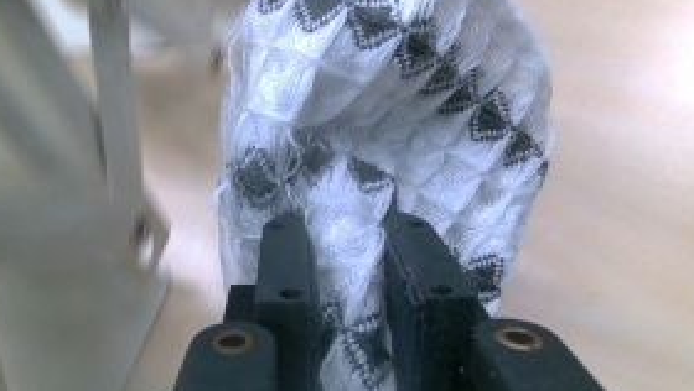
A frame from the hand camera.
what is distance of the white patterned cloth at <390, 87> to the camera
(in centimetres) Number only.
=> 10.5
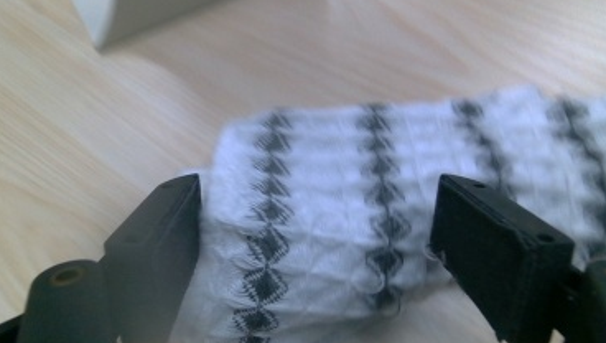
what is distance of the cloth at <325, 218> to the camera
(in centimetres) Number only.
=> 11.8
